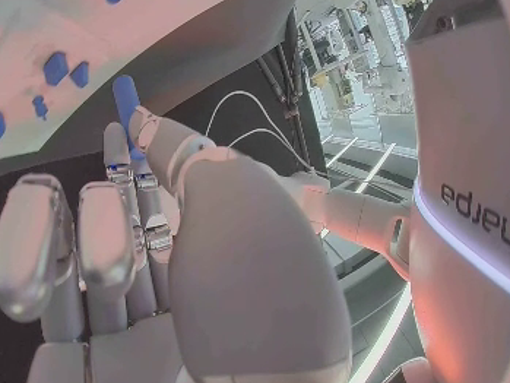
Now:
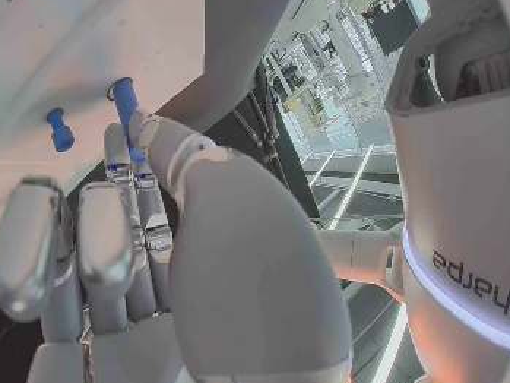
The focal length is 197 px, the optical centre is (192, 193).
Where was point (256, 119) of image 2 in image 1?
[282, 73]
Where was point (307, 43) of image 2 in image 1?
[343, 21]
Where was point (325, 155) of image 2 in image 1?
[345, 141]
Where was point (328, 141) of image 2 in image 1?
[350, 127]
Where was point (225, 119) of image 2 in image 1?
[251, 66]
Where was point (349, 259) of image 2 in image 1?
[357, 219]
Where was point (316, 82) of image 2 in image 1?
[347, 63]
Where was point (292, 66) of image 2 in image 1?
[325, 41]
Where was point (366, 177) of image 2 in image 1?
[383, 175]
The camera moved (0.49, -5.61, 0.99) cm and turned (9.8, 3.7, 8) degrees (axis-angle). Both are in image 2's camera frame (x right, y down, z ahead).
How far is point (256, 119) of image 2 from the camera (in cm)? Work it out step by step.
Match in image 1: (282, 73)
Lens distortion: too large to triangulate
Depth ≈ 68.8 cm
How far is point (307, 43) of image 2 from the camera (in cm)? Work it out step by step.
Match in image 1: (343, 21)
Lens distortion: too large to triangulate
Depth ≈ 257.5 cm
